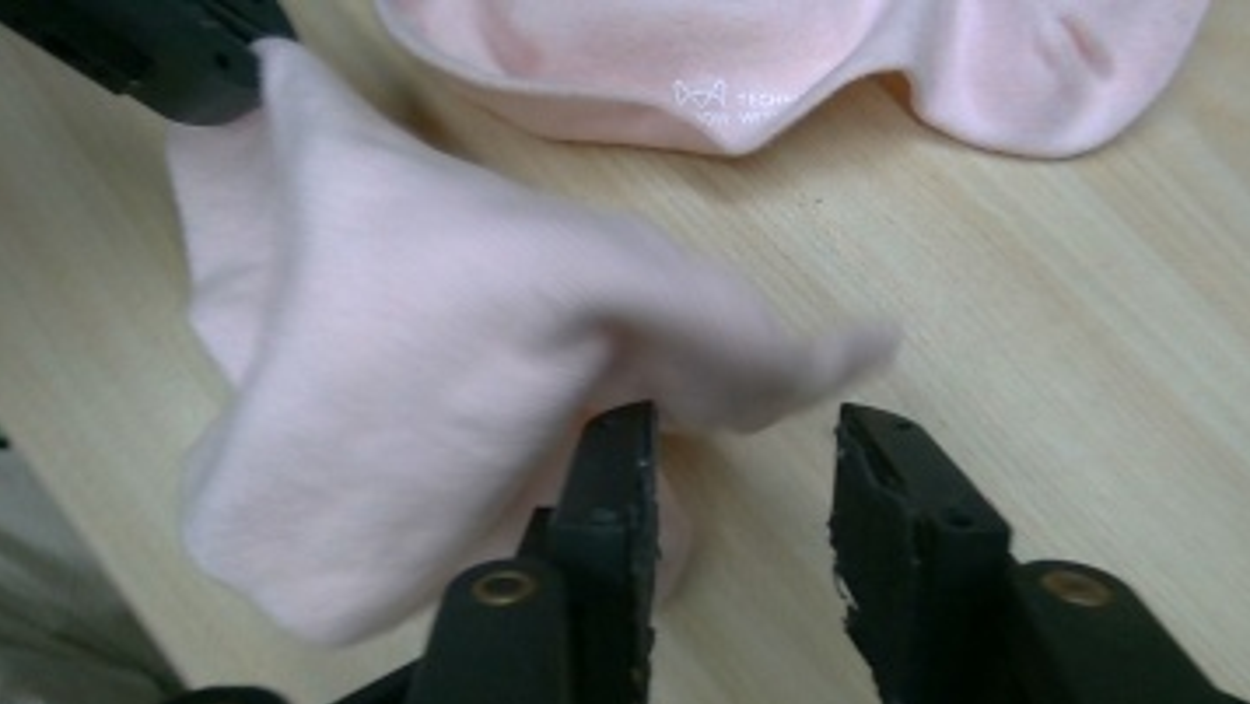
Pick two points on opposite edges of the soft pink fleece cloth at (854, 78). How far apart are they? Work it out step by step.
Real size ≈ 15.5 cm
Edge pixels: (456, 78), (1167, 78)
Apparent size = 1167 - 456 = 711 px
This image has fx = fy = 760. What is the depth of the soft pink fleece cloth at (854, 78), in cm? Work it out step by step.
Depth = focal length · real size / apparent size = 760 · 15.5 / 711 = 16.6 cm
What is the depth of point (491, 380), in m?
0.10
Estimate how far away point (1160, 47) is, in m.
0.17
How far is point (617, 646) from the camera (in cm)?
7.8
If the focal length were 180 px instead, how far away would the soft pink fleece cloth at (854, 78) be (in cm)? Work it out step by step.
Depth = focal length · real size / apparent size = 180 · 15.5 / 711 = 3.9 cm
